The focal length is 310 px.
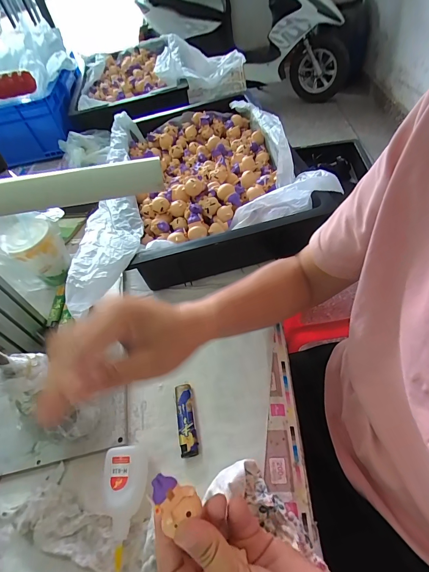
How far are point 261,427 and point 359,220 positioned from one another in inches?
9.76

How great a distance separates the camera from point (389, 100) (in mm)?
1992

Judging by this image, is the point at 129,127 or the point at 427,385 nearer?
the point at 427,385

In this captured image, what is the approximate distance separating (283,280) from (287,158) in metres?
0.235

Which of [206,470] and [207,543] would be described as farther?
[206,470]

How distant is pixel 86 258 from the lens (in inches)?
17.01

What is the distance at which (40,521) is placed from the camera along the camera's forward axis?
1.051ft

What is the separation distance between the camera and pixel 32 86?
339 millimetres

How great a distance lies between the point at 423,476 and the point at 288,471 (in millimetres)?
125

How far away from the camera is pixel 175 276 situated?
48.5 cm

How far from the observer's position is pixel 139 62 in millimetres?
941

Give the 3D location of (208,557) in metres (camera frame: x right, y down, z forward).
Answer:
(-0.004, 0.178, 0.205)

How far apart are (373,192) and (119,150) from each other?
0.481m

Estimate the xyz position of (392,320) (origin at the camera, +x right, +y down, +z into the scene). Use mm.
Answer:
(174, 34, 305)

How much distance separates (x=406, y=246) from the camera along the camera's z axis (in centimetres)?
26.6

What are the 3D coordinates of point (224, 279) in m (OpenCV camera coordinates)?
(0.015, -0.011, 0.502)

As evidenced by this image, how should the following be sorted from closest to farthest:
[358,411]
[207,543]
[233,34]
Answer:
[207,543]
[358,411]
[233,34]

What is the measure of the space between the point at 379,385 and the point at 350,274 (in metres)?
0.124

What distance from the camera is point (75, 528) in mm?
316

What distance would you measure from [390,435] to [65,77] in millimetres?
1083

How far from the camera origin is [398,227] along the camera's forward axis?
26.4 cm

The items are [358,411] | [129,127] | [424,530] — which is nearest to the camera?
[424,530]

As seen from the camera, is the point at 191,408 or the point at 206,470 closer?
the point at 206,470
